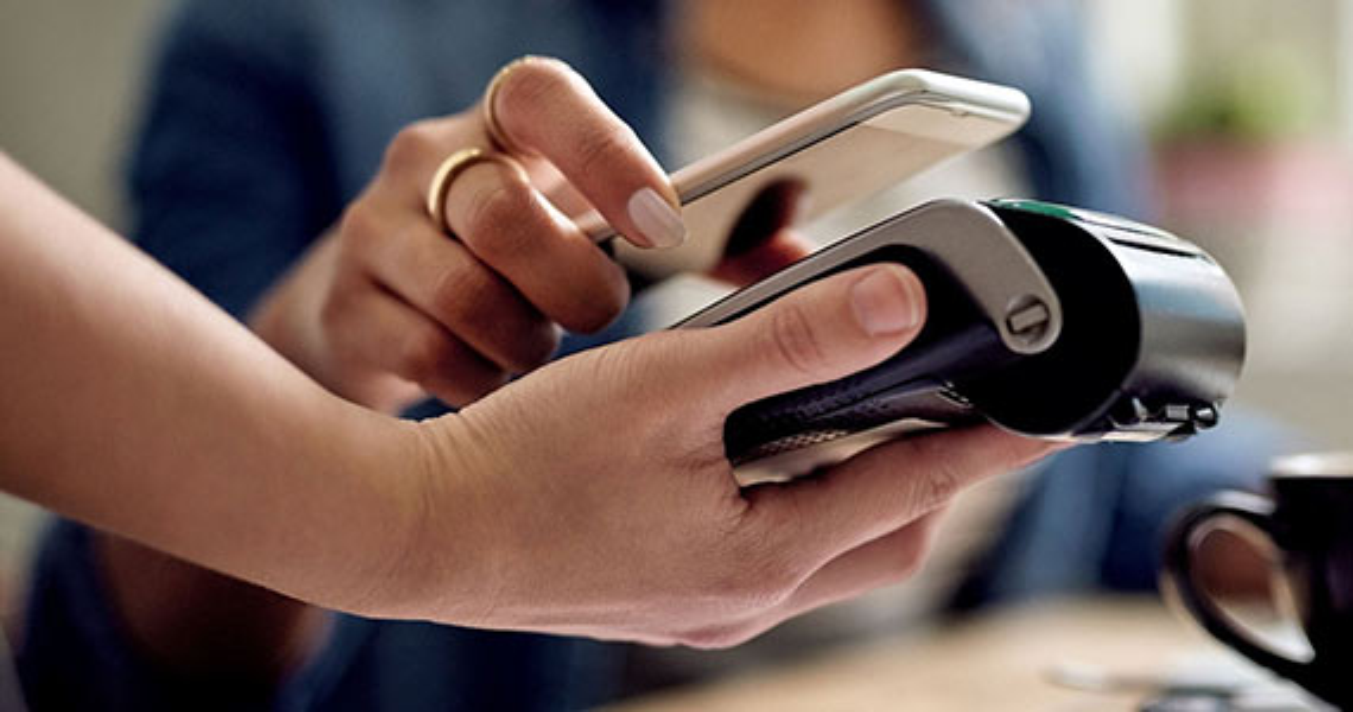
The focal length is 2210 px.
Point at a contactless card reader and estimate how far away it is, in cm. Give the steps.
Pixel: (1010, 338)
Edge pixels: (682, 323), (1237, 304)
Apparent size = √((1237 − 682)² + (323 − 304)²) = 555 px
Physical size ≈ 11.1 cm
Depth = focal length × physical size / apparent size = 2210 × 11.1 / 555 = 44.2 cm
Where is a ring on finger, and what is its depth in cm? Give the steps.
Pixel: (456, 169)
Edge pixels: (428, 205), (497, 153)
Apparent size = √((497 − 428)² + (205 − 153)²) = 86 px
Physical size ≈ 2.1 cm
Depth = focal length × physical size / apparent size = 2210 × 2.1 / 86 = 54.0 cm
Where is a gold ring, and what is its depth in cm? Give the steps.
Pixel: (494, 115)
Edge pixels: (497, 148), (509, 62)
Apparent size = √((509 − 497)² + (148 − 62)²) = 87 px
Physical size ≈ 2.2 cm
Depth = focal length × physical size / apparent size = 2210 × 2.2 / 87 = 55.9 cm
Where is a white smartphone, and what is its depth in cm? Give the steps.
Pixel: (831, 155)
Edge pixels: (599, 240), (1012, 89)
Apparent size = √((1012 − 599)² + (240 − 89)²) = 440 px
Physical size ≈ 10.0 cm
Depth = focal length × physical size / apparent size = 2210 × 10.0 / 440 = 50.2 cm
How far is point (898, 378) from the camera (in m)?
0.445
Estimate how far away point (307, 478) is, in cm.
44.4
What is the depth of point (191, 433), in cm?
43.5
